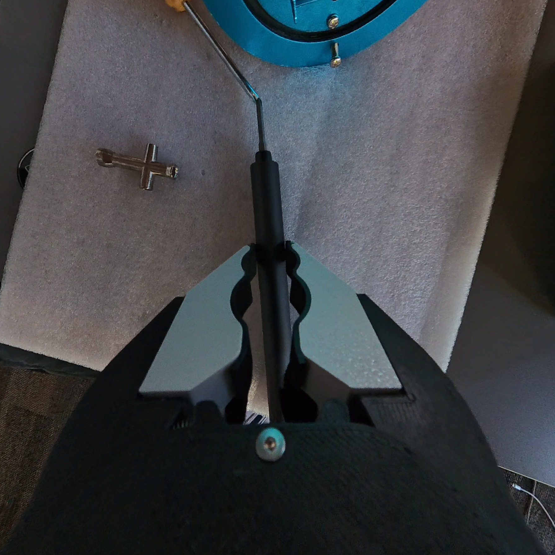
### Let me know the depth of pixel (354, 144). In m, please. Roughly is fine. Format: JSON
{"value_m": 0.15}

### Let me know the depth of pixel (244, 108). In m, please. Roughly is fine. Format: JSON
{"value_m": 0.15}

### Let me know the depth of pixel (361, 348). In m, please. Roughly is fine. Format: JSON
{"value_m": 0.08}

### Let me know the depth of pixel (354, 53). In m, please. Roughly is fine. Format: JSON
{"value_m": 0.14}

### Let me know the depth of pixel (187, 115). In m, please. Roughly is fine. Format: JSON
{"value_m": 0.15}

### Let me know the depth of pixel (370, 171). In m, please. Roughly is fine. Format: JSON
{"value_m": 0.15}

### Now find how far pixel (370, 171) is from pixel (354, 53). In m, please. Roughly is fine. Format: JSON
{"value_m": 0.07}

